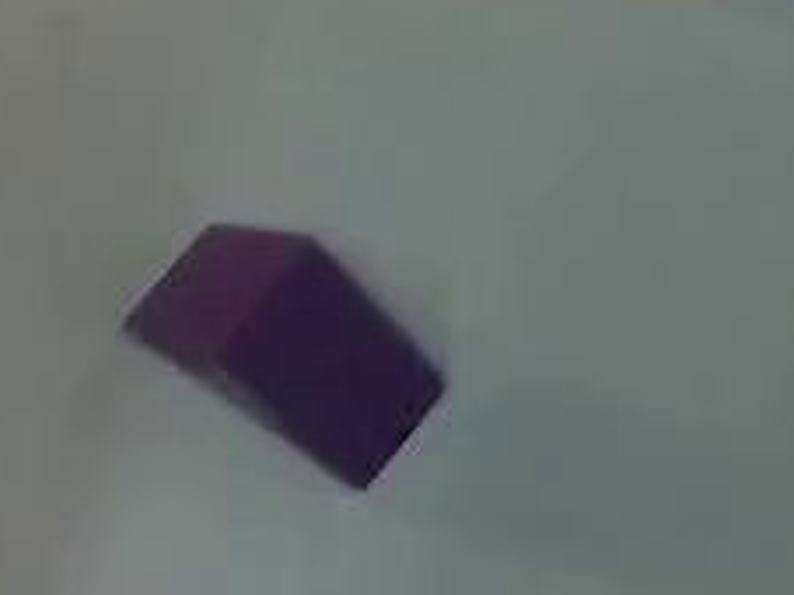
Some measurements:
Could you tell me the width of the block (cm)? Leave out the unit. Answer: 3.2
Compute the real length of the block. (Unit: cm) Leave out the unit. Answer: 5.8
